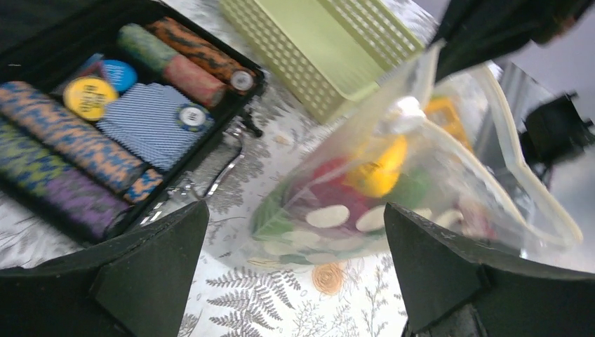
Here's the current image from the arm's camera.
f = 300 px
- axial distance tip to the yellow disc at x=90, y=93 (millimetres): 208
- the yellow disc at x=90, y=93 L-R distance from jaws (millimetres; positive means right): -239
